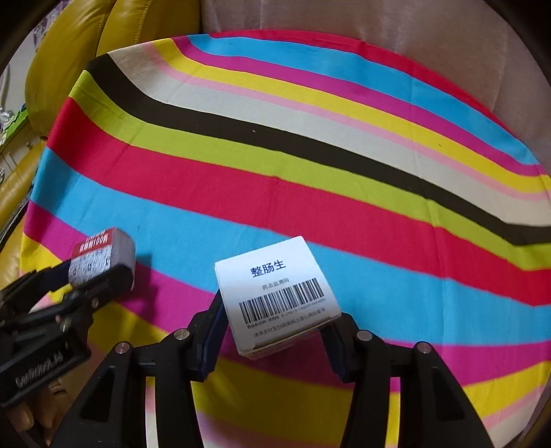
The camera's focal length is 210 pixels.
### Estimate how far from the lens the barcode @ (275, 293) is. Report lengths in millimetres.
86 mm

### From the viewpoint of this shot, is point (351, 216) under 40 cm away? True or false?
true

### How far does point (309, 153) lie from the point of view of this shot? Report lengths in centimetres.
22.7 cm

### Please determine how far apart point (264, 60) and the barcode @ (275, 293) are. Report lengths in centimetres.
37.9 cm

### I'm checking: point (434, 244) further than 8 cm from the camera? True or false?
true

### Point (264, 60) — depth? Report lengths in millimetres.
274 mm

